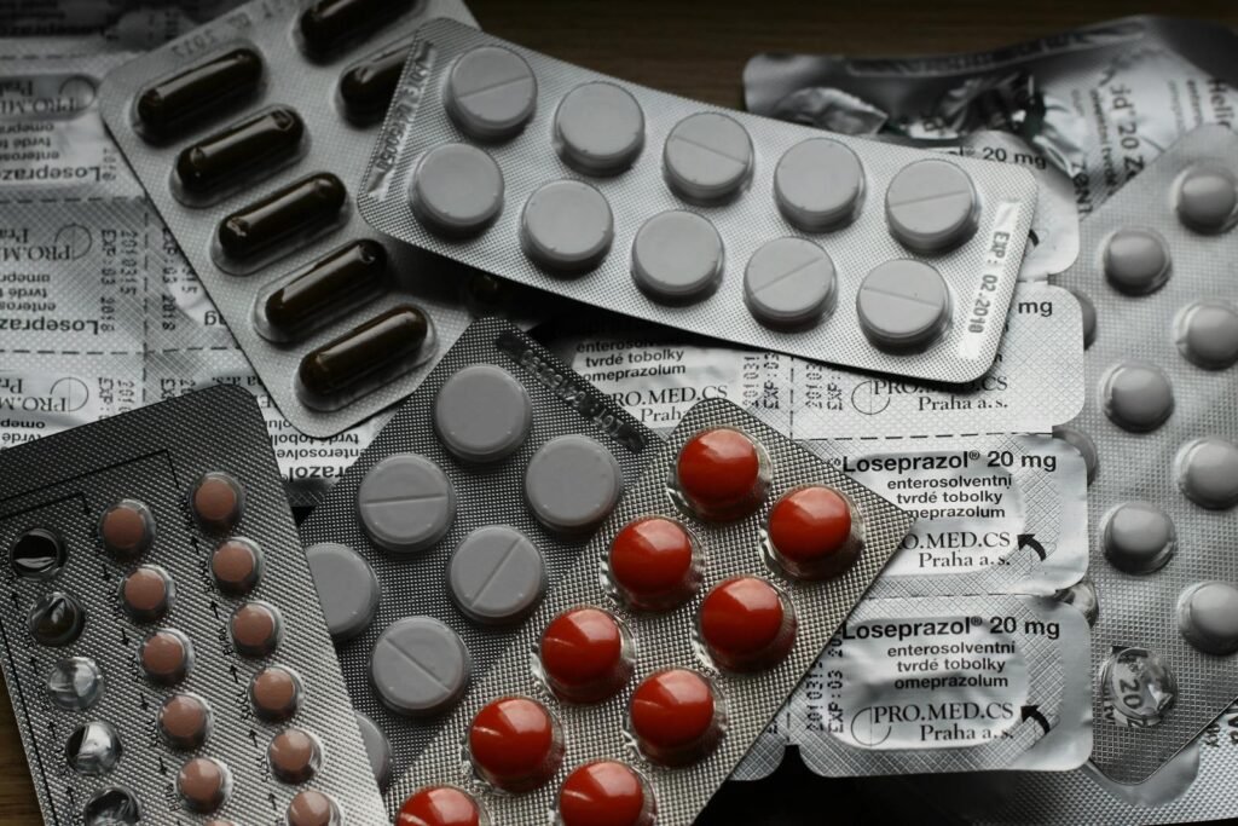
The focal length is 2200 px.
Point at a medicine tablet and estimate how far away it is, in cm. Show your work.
Pixel: (343, 588)
Edge pixels: (327, 543), (358, 633)
Apparent size = √((358 − 327)² + (633 − 543)²) = 95 px
Physical size ≈ 1.3 cm
Depth = focal length × physical size / apparent size = 2200 × 1.3 / 95 = 30.1 cm
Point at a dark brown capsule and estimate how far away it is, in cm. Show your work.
Pixel: (282, 215)
Edge pixels: (220, 246), (343, 186)
Apparent size = √((343 − 220)² + (246 − 186)²) = 137 px
Physical size ≈ 1.9 cm
Depth = focal length × physical size / apparent size = 2200 × 1.9 / 137 = 30.5 cm
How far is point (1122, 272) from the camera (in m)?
0.301
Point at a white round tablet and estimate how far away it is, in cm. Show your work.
Pixel: (405, 503)
Edge pixels: (400, 553), (411, 454)
Apparent size = √((411 − 400)² + (553 − 454)²) = 100 px
Physical size ≈ 1.3 cm
Depth = focal length × physical size / apparent size = 2200 × 1.3 / 100 = 28.6 cm
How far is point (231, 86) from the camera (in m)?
0.310
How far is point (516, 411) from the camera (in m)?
0.296
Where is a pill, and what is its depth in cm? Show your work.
Pixel: (198, 92)
Edge pixels: (140, 121), (261, 61)
Apparent size = √((261 − 140)² + (121 − 61)²) = 135 px
Physical size ≈ 1.9 cm
Depth = focal length × physical size / apparent size = 2200 × 1.9 / 135 = 31.0 cm
